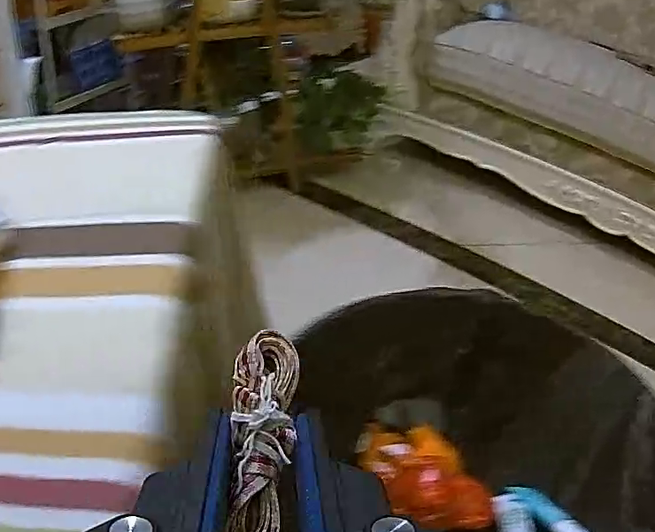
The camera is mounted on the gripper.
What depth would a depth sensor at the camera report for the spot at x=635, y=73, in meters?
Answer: 1.26 m
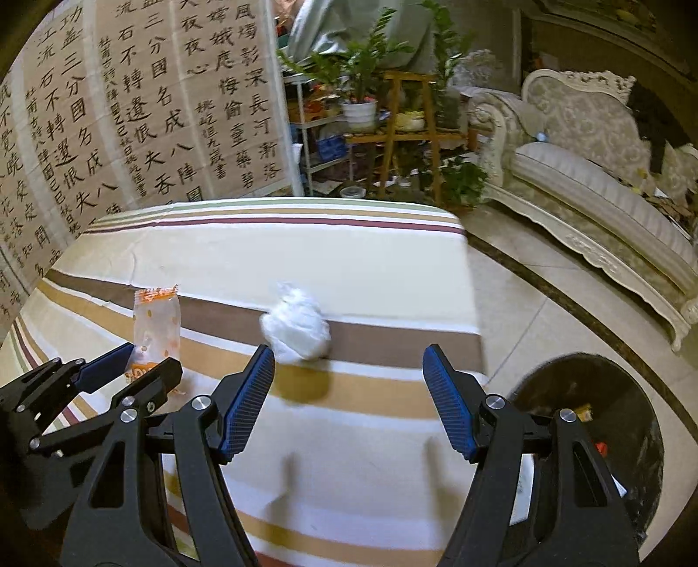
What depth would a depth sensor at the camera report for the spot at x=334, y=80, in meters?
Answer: 0.93 m
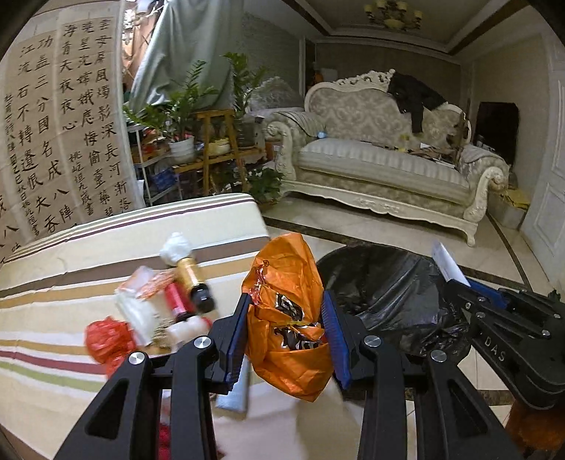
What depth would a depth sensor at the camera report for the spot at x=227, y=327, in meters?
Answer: 0.09 m
